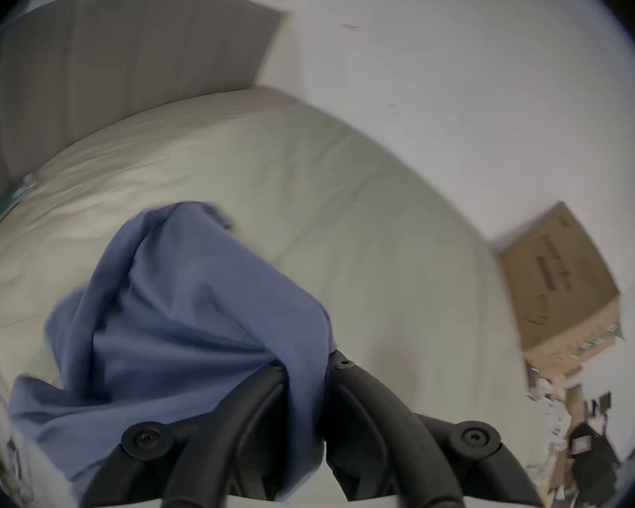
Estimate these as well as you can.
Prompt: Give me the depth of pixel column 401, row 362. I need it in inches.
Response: 11.5

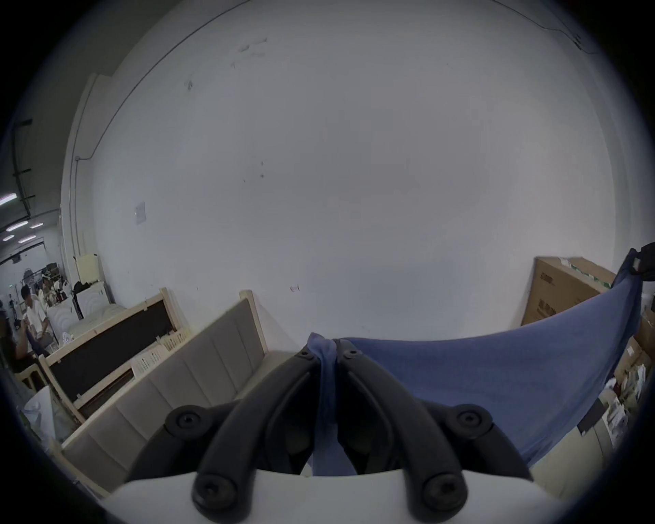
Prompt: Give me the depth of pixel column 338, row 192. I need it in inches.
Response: 29.9

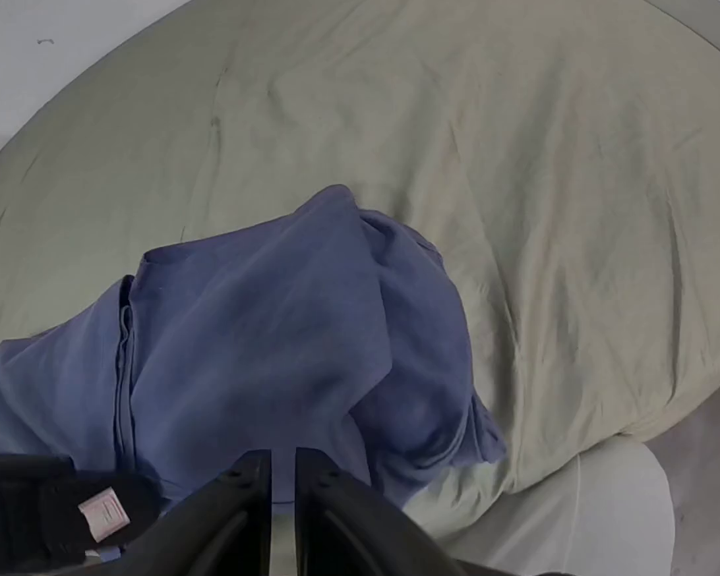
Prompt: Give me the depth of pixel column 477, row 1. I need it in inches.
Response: 14.1

